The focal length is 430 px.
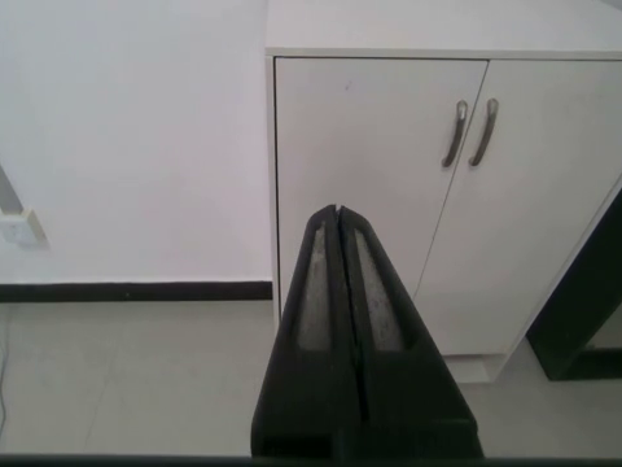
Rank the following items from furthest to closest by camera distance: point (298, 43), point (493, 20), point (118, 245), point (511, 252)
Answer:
1. point (118, 245)
2. point (511, 252)
3. point (493, 20)
4. point (298, 43)

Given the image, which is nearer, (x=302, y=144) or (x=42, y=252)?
(x=302, y=144)

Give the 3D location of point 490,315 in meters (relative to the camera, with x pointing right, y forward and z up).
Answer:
(0.388, 0.922, -0.179)

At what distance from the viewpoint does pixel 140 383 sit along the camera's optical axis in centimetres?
108.4

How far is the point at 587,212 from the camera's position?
0.733 meters

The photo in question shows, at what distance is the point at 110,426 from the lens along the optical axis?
100.8cm

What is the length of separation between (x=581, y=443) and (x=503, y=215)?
0.722m

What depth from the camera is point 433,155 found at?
631mm

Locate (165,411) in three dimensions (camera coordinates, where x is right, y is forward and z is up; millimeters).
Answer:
(-363, 1040, -444)

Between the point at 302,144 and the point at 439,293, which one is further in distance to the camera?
the point at 439,293

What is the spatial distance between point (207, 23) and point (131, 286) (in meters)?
0.755

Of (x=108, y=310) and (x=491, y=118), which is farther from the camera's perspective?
(x=108, y=310)

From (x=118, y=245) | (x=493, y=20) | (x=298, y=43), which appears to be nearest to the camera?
(x=298, y=43)

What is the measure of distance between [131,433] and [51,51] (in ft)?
2.795

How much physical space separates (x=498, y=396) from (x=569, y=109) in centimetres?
80.7

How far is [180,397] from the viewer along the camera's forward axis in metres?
1.065

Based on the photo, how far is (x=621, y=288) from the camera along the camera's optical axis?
0.891 metres

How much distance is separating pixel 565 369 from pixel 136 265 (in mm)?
1163

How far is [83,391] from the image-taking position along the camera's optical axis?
1.060 m

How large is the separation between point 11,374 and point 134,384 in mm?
324

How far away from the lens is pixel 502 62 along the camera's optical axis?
1.797ft

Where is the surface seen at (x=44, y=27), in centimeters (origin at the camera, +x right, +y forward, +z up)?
(-48.5, 76.3, 37.4)

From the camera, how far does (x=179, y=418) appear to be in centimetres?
103.0
